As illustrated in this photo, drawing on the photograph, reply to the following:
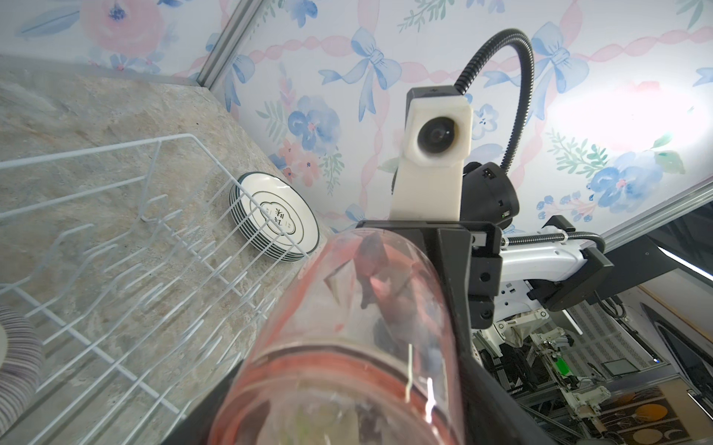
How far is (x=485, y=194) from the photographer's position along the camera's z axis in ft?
0.754

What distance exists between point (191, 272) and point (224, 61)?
57.1 centimetres

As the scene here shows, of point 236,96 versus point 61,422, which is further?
point 236,96

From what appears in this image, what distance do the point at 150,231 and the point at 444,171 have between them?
1.287 ft

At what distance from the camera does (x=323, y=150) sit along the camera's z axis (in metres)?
0.724

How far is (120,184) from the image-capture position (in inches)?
13.48

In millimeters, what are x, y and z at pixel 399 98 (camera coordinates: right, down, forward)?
(124, -310, 639)

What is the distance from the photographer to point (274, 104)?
69.9 cm

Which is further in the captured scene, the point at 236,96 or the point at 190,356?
the point at 236,96

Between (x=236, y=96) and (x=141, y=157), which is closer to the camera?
(x=141, y=157)

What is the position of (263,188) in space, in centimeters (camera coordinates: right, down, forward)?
(-19.0, -8.1, 54.2)

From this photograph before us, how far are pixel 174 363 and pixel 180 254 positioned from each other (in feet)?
0.464

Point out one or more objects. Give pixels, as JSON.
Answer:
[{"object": "pink-striped bowl", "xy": [15, 347]}, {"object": "pink tumbler", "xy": [348, 327]}]

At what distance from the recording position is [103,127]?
1.248 feet

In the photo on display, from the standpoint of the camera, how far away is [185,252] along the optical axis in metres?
0.370

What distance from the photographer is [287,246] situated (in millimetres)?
496

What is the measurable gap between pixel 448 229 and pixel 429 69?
59.0 centimetres

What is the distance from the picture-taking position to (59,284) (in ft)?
0.827
